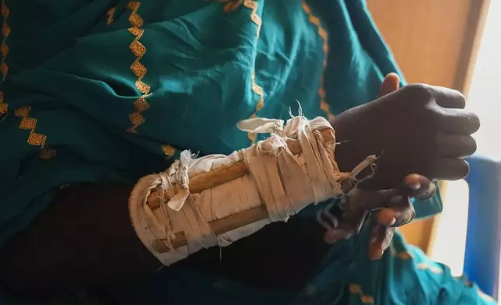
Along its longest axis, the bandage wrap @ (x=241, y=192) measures 19.0 centimetres.
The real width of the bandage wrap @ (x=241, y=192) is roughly 8.2 centimetres.
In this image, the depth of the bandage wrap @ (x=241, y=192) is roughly 61.1 centimetres.
